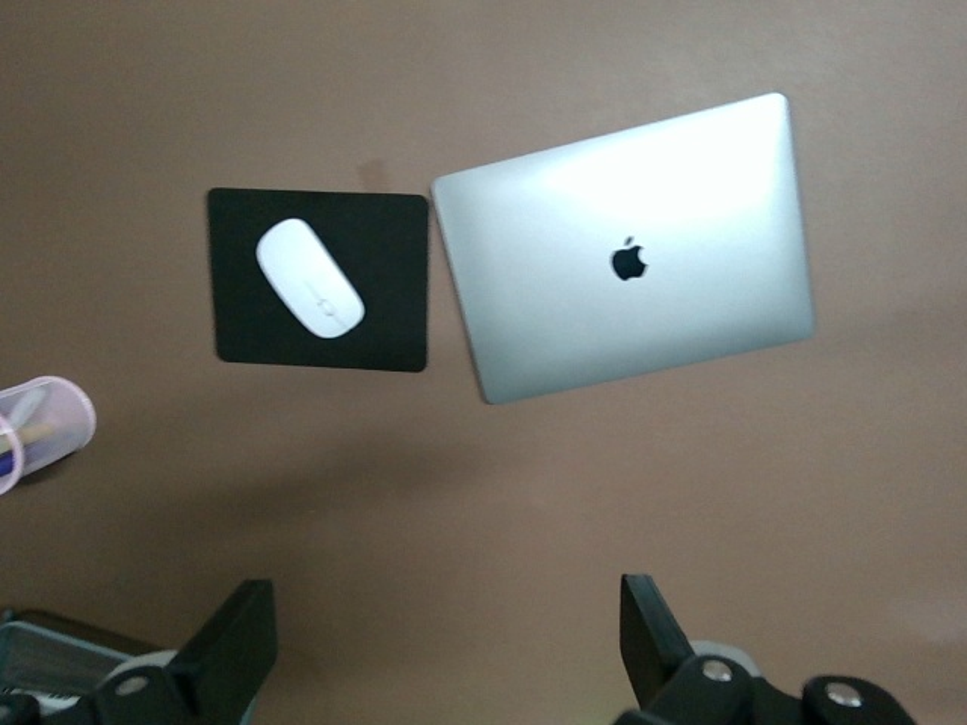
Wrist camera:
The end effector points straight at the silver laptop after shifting 13.3 cm right and 13.3 cm up.
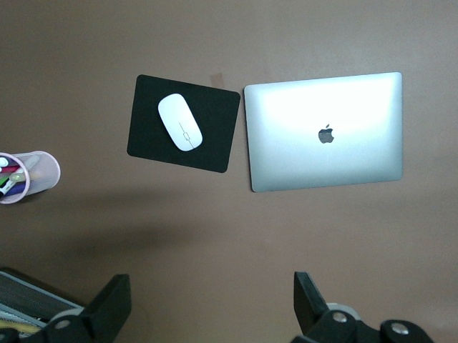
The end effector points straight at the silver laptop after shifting 18.8 cm right and 11.1 cm up.
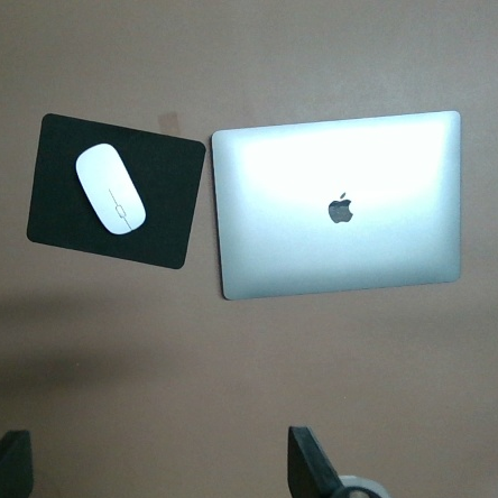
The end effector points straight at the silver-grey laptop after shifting 18.7 cm right and 11.2 cm up.
